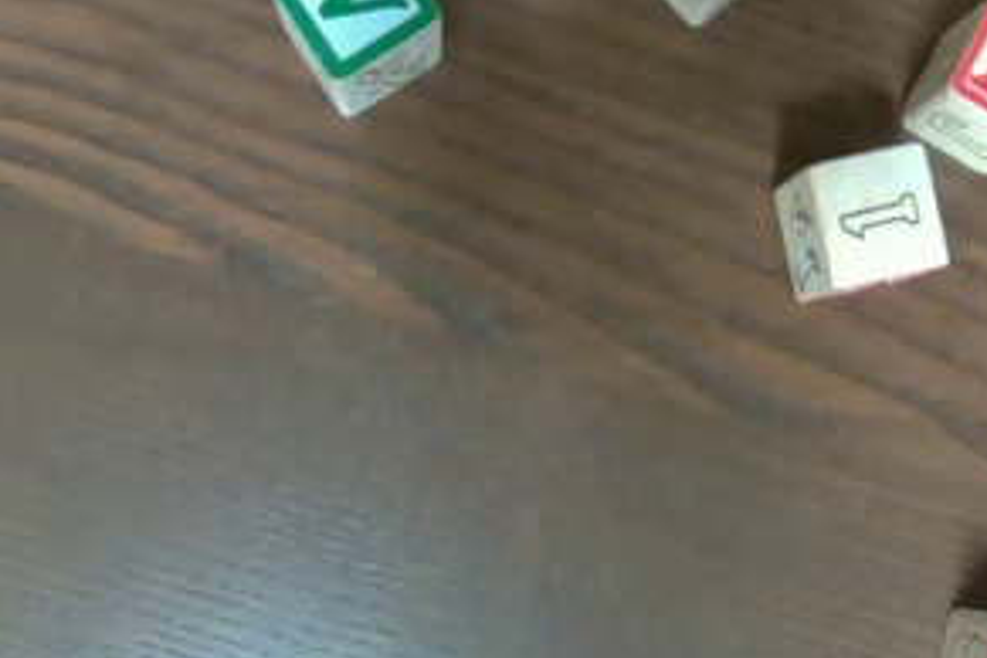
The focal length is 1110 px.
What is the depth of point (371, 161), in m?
0.284
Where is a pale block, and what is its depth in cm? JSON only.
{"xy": [859, 201], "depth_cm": 25.9}
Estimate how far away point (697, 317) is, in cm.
28.8
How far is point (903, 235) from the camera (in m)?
0.259
